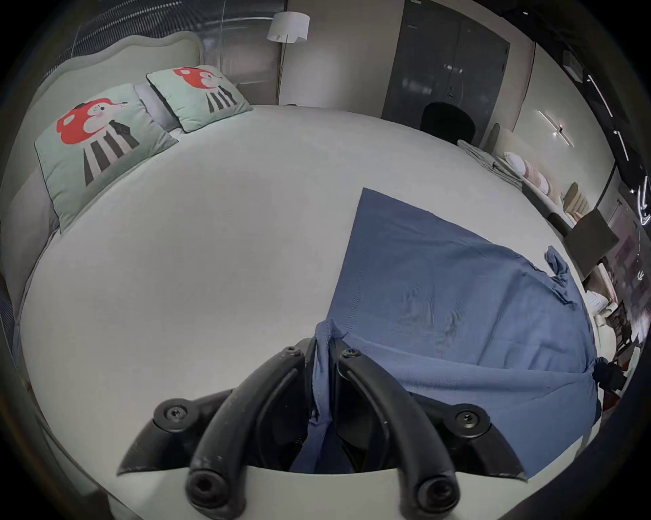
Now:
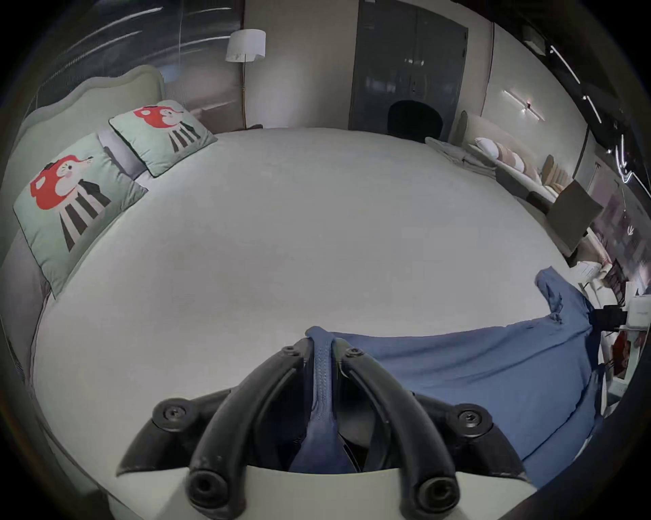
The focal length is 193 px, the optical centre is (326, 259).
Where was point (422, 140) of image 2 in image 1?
[454, 142]
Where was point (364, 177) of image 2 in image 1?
[400, 157]
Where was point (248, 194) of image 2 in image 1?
[285, 151]
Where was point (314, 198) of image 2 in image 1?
[353, 163]
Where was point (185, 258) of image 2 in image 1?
[213, 194]
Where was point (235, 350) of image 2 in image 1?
[257, 282]
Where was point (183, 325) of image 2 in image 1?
[200, 253]
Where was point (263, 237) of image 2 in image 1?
[301, 184]
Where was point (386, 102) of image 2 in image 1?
[421, 102]
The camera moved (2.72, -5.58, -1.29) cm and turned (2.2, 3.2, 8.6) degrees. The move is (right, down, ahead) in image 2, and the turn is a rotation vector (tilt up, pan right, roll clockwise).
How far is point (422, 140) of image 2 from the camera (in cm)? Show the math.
Same point in image 1: (454, 142)
Lens distortion: too large to triangulate
Depth ≈ 135.4 cm
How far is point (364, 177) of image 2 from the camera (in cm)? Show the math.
Same point in image 1: (400, 157)
Lens distortion: too large to triangulate
Depth ≈ 43.3 cm
